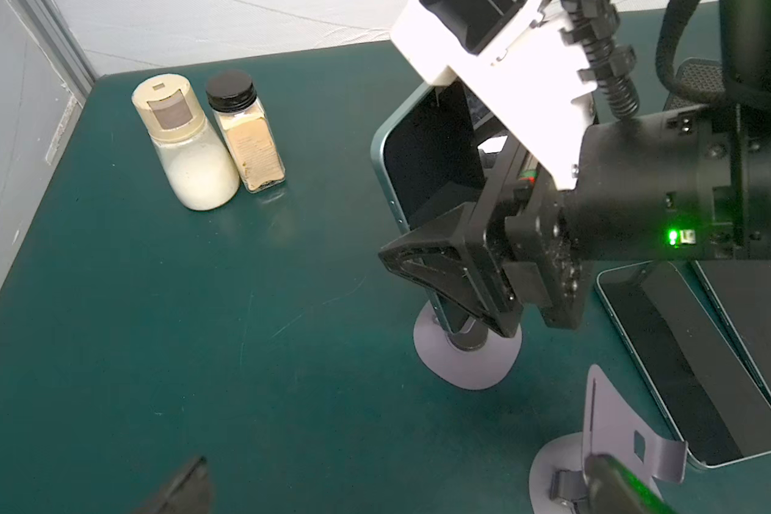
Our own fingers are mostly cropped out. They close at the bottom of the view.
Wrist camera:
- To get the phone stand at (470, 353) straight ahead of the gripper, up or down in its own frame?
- Down
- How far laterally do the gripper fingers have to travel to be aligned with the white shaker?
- Left by 7.2 in
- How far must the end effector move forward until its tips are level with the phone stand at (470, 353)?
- About 7.6 in
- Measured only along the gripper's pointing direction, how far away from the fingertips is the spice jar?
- About 13.0 in
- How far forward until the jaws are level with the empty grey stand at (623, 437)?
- About 3.2 in
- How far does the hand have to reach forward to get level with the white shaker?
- About 12.4 in
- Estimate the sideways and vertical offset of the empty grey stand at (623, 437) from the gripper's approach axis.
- Right by 4.6 in, down by 3.4 in
